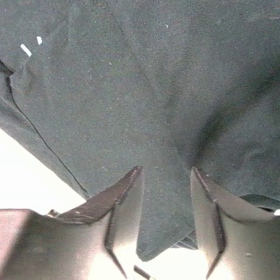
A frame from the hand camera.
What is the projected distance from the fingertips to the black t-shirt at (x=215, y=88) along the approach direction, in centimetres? 3.9 cm.
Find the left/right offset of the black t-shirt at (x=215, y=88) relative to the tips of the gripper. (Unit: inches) Estimate: 1.2 in to the right.
